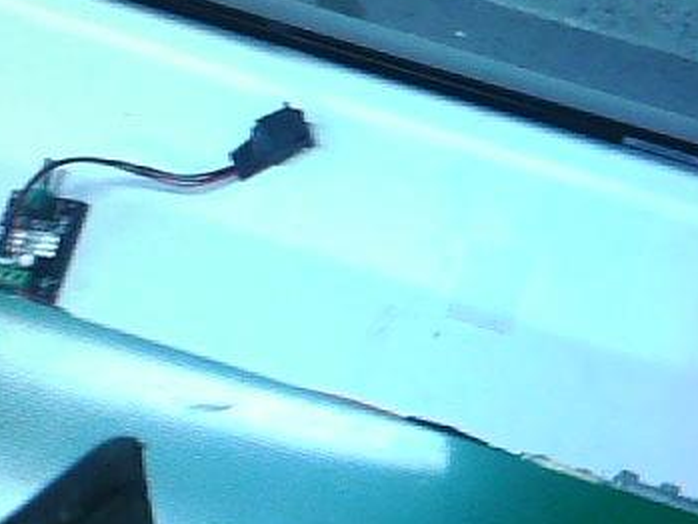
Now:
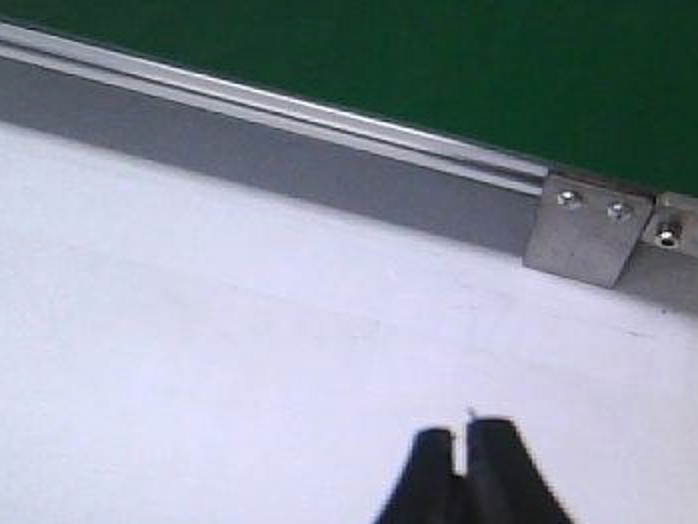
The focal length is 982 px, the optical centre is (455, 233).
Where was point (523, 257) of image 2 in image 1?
out of view
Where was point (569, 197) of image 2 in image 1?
out of view
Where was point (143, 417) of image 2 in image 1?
out of view
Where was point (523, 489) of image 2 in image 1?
on the gripper
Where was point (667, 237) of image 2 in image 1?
out of view
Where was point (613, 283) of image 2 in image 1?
out of view
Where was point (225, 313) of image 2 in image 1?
out of view
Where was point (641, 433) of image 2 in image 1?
out of view
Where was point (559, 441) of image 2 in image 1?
out of view
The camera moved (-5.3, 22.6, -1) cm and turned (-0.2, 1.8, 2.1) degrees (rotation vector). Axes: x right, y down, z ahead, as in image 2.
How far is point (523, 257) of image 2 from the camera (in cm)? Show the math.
In image 1: out of view, so can't triangulate
Depth ≈ 35.7 cm
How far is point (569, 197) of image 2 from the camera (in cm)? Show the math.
In image 1: out of view, so can't triangulate
Depth ≈ 30.1 cm
